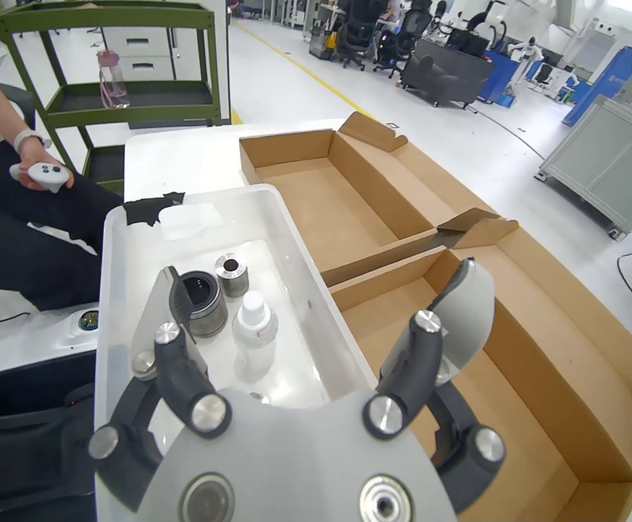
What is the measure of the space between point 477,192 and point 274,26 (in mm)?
5968

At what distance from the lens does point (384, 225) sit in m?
0.43

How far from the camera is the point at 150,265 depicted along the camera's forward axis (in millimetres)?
328

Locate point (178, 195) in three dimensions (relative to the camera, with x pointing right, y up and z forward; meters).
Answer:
(-0.155, 0.065, 0.278)

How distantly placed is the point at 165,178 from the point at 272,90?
2.48 m

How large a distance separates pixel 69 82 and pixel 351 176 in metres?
3.06

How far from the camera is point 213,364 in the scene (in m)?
0.26

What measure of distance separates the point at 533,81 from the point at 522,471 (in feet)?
23.84

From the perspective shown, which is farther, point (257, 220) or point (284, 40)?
point (284, 40)

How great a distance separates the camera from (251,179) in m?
0.43

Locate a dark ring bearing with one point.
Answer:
[202, 304]

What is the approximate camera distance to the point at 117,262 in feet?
0.78

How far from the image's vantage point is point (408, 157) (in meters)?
0.60

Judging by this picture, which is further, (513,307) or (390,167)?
(390,167)

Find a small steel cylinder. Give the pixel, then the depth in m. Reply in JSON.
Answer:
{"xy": [231, 275], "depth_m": 0.281}

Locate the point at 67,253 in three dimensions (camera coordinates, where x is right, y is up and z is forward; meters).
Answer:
(-0.530, -0.008, 0.491)

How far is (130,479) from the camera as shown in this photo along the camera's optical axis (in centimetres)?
5.5

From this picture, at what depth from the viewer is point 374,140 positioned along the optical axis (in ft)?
1.86

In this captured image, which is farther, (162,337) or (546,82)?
(546,82)
